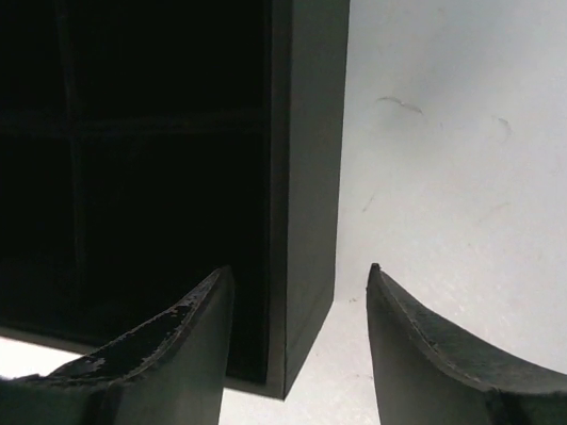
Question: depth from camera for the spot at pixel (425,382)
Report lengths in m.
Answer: ~0.076 m

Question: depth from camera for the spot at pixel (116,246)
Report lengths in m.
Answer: ~0.193 m

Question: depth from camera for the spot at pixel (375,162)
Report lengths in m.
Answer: ~0.197 m

